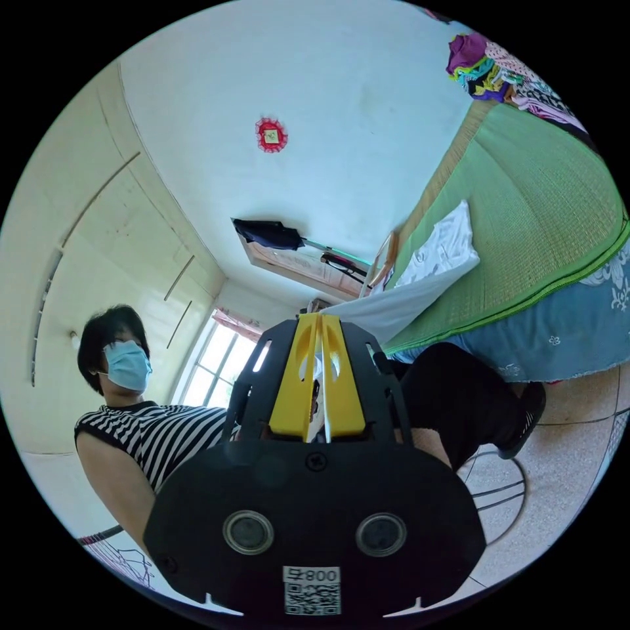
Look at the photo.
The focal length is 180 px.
the point at [364, 182] camera distance (cm) ... 110
d(the point at [344, 170], the point at [201, 272]) (cm) ... 309
front-most of the point at [344, 170], the point at [201, 272] ... point at [344, 170]
the point at [193, 288] z distance from camera (cm) ... 301
the point at [196, 254] to the point at [364, 182] straight line (cm) ... 294
the point at [355, 282] minus the point at [290, 229] depth (cm) ... 59
estimated depth of the point at [196, 254] (cm) ... 271
